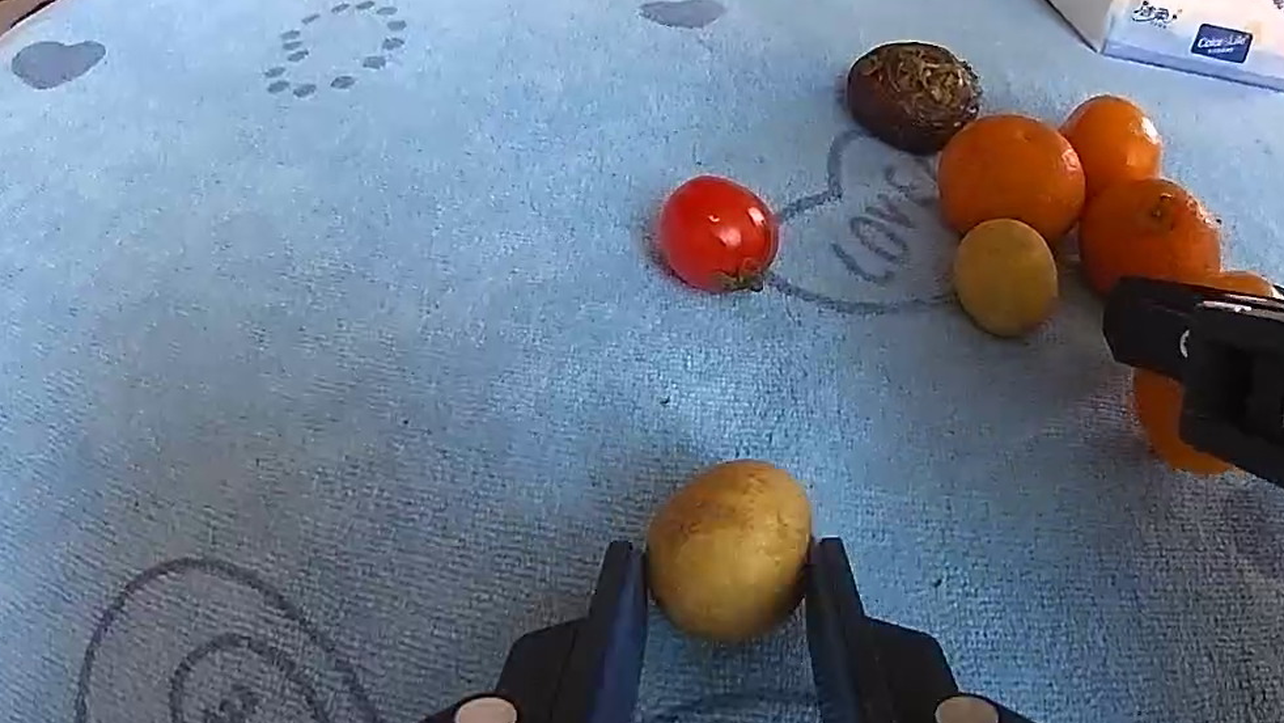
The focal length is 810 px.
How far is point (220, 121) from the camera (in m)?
0.201
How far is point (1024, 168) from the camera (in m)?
0.188
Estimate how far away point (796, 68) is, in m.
0.255
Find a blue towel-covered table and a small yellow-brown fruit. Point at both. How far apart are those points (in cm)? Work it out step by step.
Blue towel-covered table: at (208, 279), depth ~ 16.6 cm
Small yellow-brown fruit: at (729, 549), depth ~ 11.1 cm
Offset in the image plane ~ 13.4 cm
Depth offset = 16.6 - 11.1 = 5.5 cm
Total distance = sqrt(offset in the image plane**2 + depth offset**2) = sqrt(13.4**2 + 5.5**2) = 14.5 cm
